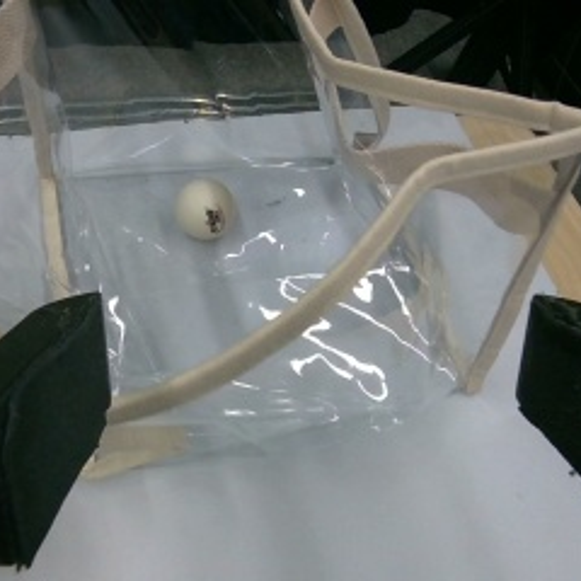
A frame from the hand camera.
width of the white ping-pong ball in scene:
4 cm
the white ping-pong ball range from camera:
38 cm
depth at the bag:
14 cm
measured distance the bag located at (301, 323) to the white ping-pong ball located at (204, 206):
26 cm
